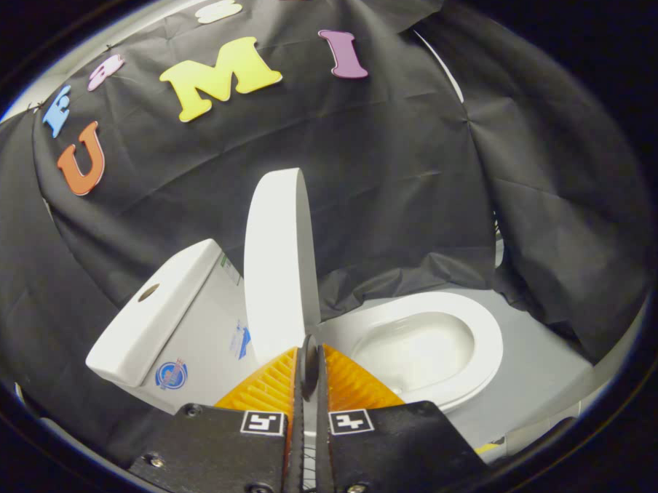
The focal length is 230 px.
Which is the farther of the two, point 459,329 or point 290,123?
point 290,123

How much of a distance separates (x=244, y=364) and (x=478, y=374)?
41.4 cm

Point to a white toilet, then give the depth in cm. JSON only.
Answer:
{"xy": [457, 368], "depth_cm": 37.7}

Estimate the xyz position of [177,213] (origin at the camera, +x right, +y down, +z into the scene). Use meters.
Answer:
(-0.572, -0.152, 0.754)

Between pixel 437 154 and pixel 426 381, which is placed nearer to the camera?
pixel 426 381

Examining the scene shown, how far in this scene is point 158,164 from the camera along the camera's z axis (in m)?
0.632

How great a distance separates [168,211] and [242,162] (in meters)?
0.357

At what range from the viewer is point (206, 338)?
279 millimetres

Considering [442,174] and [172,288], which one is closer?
[172,288]

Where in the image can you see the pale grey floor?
(537,361)

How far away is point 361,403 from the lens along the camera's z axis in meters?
0.076

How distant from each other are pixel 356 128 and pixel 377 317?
0.753 metres

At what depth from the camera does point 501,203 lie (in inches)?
30.32

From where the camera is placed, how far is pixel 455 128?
0.728 m

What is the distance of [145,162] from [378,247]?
1.090 metres

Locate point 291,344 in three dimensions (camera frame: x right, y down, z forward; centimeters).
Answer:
(-2.2, 6.9, 13.1)

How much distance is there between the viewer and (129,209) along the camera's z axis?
2.172 feet

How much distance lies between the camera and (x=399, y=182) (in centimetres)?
92.6

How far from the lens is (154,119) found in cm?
52.7
